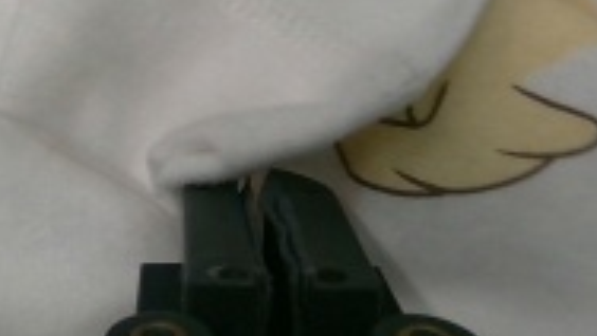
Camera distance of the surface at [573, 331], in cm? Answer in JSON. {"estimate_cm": 9.6}
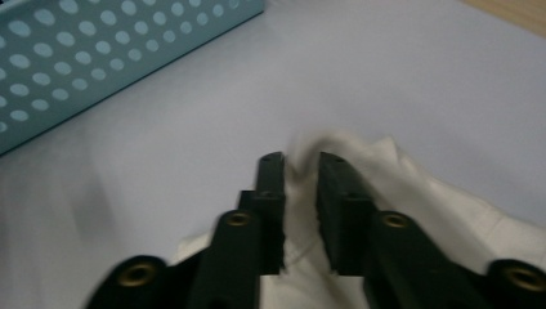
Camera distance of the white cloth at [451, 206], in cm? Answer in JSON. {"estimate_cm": 13.3}
